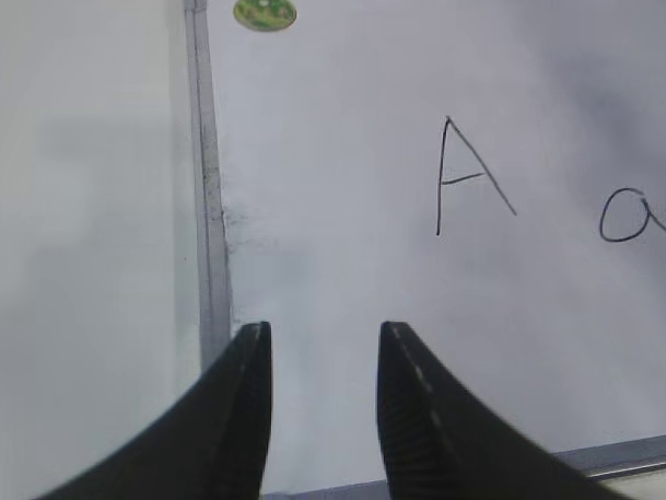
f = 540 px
Depth-wise, along the approach, the round green sticker lies in front of the fingers by 0.405 m.
The TCP must translate sideways to align with the round green sticker, by 0.053 m left.
